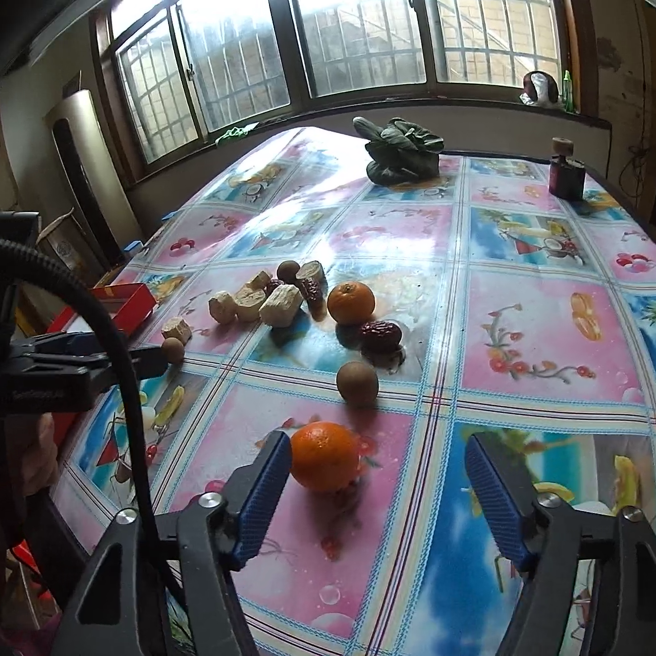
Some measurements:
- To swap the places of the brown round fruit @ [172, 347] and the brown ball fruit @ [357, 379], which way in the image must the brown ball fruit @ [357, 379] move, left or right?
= left
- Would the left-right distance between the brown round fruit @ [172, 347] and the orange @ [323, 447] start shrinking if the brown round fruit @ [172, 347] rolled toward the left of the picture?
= no
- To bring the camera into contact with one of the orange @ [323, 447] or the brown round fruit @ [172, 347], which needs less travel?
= the orange
